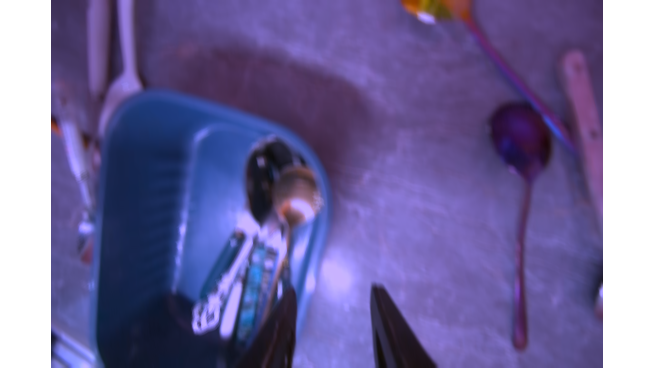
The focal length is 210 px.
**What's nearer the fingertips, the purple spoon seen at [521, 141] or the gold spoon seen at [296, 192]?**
The gold spoon

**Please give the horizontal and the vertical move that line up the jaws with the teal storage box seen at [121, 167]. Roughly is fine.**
Left: 160 millimetres, then up: 27 millimetres

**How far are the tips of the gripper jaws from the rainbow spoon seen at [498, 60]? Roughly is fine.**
196 millimetres

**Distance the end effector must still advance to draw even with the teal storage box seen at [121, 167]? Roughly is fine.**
79 millimetres

